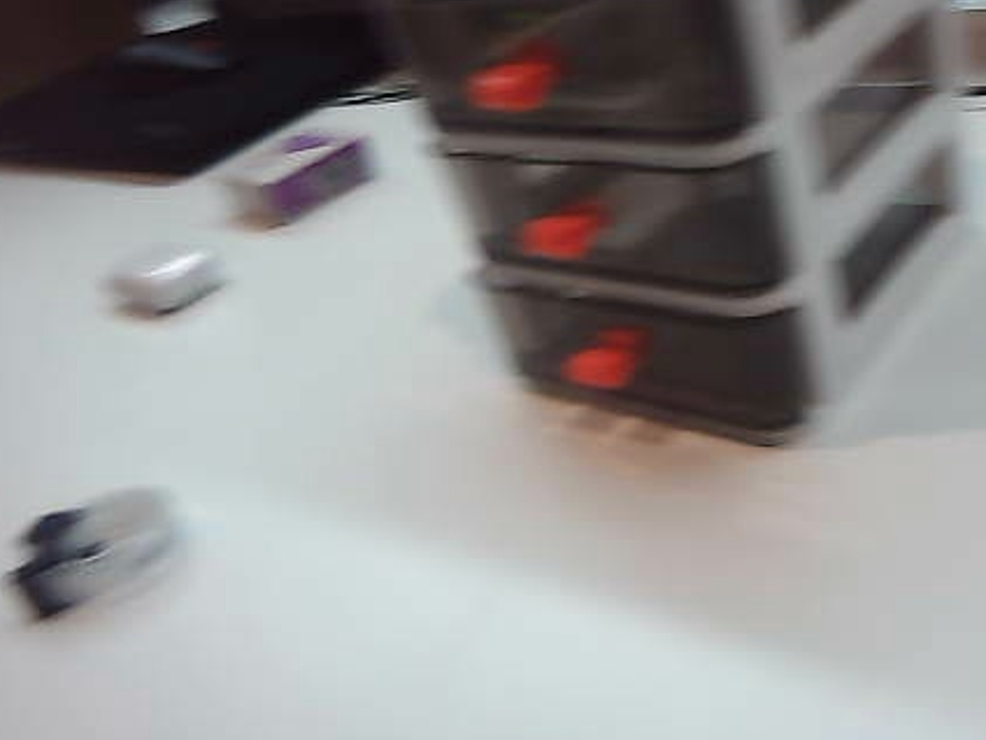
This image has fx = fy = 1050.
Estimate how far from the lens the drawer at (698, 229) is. approximately 12.3 inches
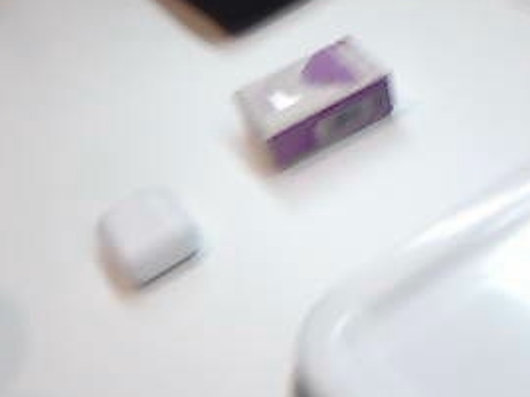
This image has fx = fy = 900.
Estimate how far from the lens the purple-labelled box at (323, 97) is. approximately 18.5 inches
